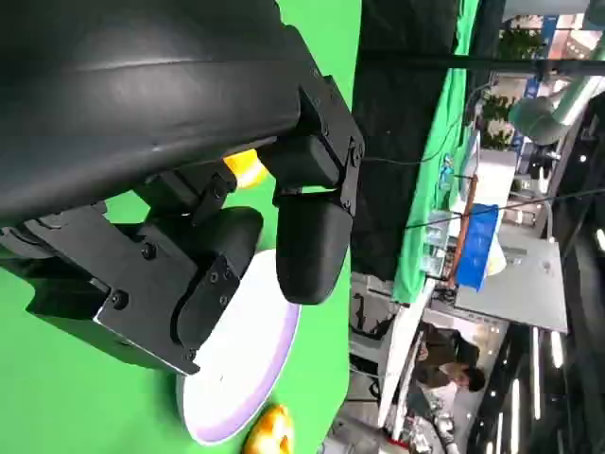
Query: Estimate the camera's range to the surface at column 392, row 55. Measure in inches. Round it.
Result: 31
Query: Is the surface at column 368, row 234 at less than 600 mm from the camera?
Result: No.
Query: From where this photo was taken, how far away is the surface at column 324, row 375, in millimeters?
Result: 712
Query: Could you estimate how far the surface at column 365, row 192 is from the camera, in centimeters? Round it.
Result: 97
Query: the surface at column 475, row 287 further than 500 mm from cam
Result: Yes.
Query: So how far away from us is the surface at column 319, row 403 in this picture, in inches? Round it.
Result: 28
